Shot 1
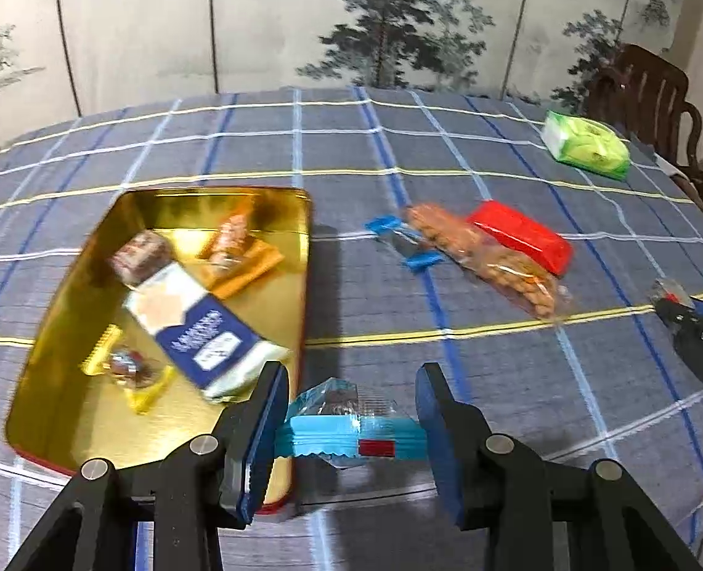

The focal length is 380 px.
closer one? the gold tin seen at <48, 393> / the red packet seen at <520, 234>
gold tin
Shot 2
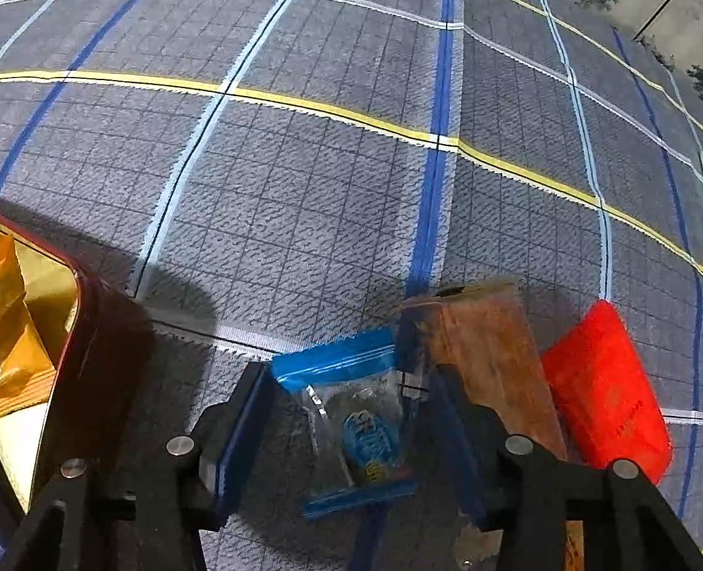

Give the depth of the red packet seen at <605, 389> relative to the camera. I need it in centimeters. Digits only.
13.5
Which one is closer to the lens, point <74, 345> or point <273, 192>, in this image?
point <74, 345>
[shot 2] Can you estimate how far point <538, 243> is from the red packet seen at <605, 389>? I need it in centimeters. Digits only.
7.5
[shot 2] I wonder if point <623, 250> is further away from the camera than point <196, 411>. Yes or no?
Yes.
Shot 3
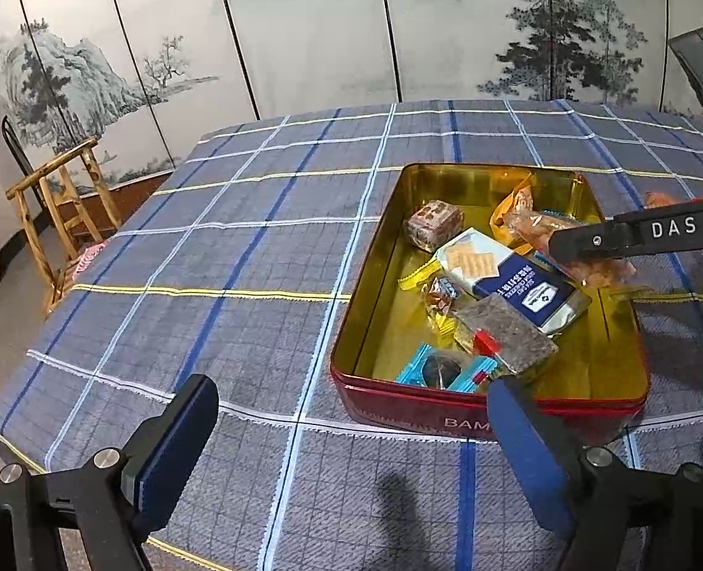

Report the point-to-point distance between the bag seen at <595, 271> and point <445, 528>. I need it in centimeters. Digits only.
16.6
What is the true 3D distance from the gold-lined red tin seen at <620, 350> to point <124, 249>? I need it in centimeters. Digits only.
52.8
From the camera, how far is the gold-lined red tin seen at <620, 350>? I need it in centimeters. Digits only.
19.2
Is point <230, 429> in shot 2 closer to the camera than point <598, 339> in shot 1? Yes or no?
Yes.
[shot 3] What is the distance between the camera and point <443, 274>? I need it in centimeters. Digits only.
27.6
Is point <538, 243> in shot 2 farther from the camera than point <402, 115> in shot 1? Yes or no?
No.
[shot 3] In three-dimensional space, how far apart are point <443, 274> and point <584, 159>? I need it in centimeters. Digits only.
31.1
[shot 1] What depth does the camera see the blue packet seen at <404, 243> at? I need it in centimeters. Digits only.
31.0
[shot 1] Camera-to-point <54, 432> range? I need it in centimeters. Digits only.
18.4
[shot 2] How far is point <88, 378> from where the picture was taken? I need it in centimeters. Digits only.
8.1
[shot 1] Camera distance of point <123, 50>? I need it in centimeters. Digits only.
82.0
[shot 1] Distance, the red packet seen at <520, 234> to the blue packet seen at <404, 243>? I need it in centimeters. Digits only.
12.1
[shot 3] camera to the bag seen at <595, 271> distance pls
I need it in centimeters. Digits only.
18.9
